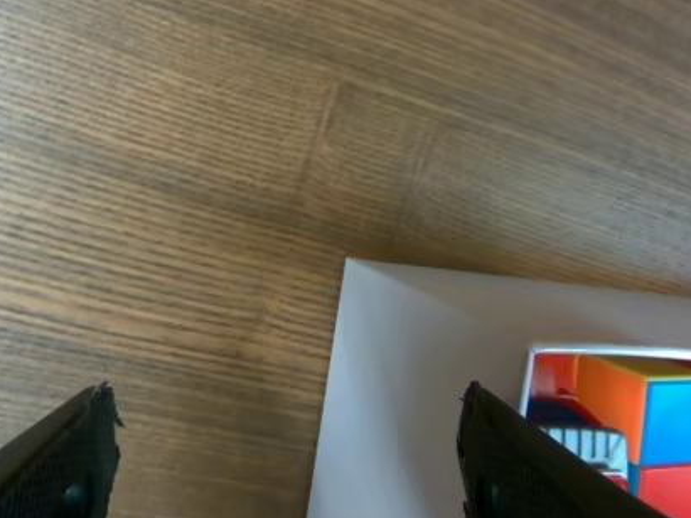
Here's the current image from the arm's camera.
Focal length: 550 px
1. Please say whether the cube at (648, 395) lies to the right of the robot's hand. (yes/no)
yes
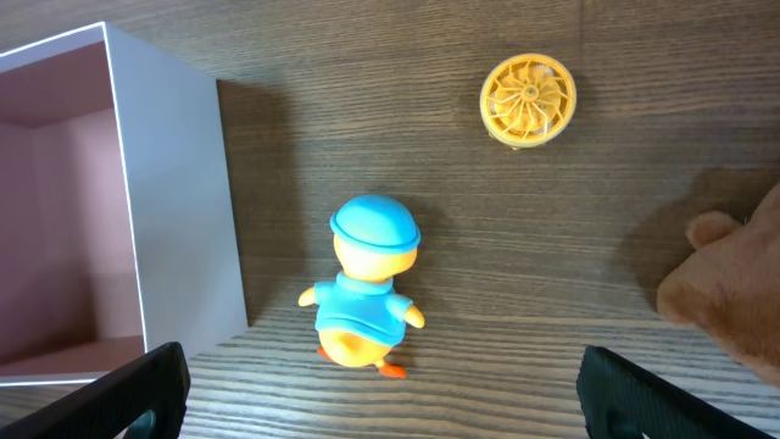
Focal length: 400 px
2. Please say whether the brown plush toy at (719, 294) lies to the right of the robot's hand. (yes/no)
yes
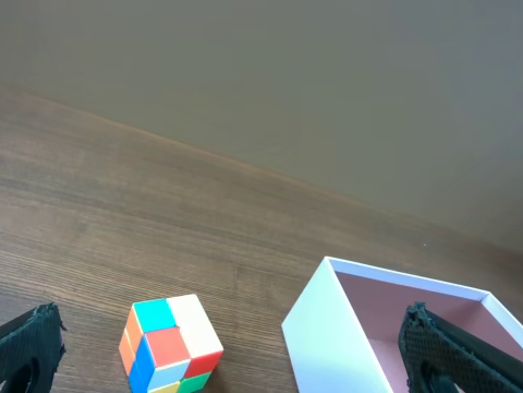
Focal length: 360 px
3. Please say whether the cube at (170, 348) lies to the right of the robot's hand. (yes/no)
no
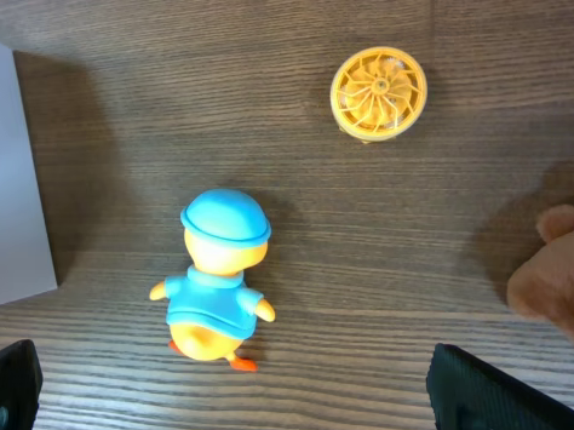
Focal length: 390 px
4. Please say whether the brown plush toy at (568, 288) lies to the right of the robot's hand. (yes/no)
yes
